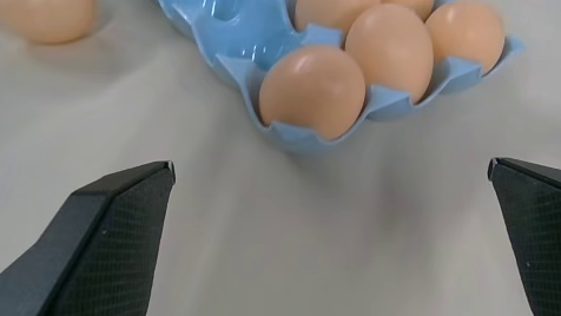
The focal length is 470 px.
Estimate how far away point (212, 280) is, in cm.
15.3
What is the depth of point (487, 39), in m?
0.210
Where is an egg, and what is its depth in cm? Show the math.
Location: (314, 87)
Endpoints: (264, 77), (364, 101)
Apparent size = sqrt((364 - 264)**2 + (101 - 77)**2) = 103 px
Real size ~ 3.9 cm
Distance from the camera = focal length * real size / apparent size = 470 * 3.9 / 103 = 17.8 cm
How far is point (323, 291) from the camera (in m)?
0.152
